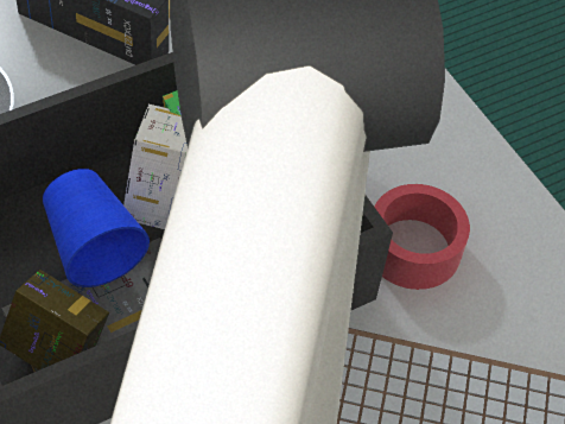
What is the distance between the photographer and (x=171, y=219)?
475 mm

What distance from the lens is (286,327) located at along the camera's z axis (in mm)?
443

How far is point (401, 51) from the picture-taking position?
19.48 inches

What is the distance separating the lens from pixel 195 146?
489 millimetres

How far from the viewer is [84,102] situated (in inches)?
47.24

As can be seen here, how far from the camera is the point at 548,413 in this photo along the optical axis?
1129 millimetres

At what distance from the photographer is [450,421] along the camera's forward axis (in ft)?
3.665

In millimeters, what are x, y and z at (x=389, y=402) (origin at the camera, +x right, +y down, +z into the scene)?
(102, 181, 1124)

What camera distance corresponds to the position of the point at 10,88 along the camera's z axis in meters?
1.281

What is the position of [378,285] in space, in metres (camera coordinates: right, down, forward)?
(0.096, 0.074, 1.187)

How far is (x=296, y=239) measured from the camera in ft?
1.501

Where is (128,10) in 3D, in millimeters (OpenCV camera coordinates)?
(-172, -226, 1310)
